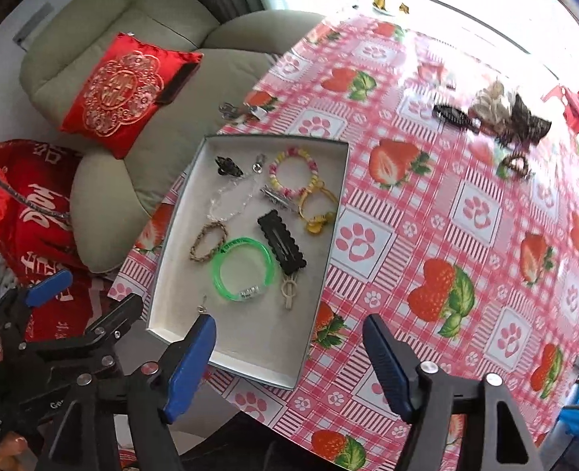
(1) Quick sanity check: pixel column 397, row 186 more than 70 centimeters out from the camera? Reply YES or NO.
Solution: NO
